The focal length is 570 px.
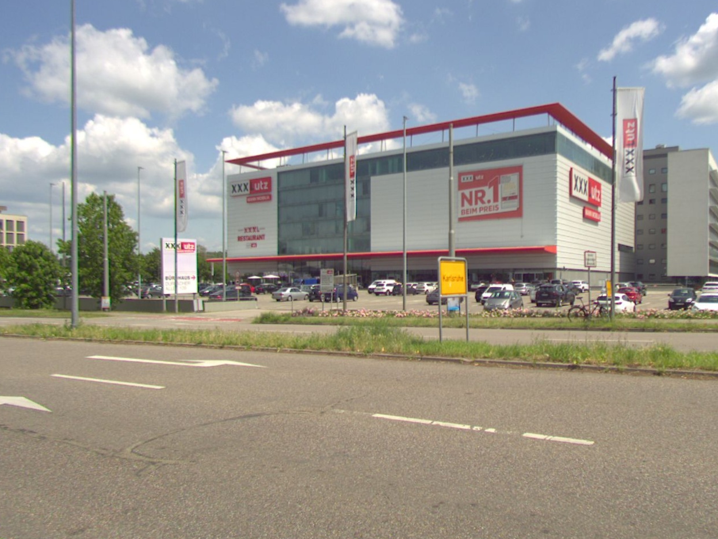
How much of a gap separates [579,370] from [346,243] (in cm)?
2726

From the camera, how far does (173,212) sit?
44.3m

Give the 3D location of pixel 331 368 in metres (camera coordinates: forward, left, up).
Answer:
(9.39, 0.43, -1.57)

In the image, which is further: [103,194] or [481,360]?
[103,194]

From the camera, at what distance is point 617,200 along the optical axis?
25.2m

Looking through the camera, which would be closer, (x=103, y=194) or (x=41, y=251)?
(x=103, y=194)

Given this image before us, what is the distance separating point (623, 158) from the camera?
992 inches

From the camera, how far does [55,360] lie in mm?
12035

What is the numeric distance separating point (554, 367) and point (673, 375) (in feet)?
5.37

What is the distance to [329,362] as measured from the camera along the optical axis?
10149 millimetres

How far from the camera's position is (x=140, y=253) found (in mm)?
52930

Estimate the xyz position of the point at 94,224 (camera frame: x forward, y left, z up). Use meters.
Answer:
(51.72, 22.67, 3.72)

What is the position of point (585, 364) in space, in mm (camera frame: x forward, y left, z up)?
(8172, -3342, -1357)

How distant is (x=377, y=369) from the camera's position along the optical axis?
9.04 meters

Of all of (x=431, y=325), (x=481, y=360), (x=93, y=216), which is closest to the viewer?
(x=481, y=360)

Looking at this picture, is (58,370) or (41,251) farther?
(41,251)

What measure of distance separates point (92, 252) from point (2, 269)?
83.6 ft

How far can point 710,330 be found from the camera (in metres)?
18.4

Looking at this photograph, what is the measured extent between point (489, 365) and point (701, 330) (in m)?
13.7

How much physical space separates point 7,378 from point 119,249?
43612mm

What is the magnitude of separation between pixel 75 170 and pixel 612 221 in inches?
837

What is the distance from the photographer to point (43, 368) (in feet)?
36.0

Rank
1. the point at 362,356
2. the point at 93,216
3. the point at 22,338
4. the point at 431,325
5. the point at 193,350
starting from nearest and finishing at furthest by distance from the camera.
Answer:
the point at 362,356 < the point at 193,350 < the point at 22,338 < the point at 431,325 < the point at 93,216
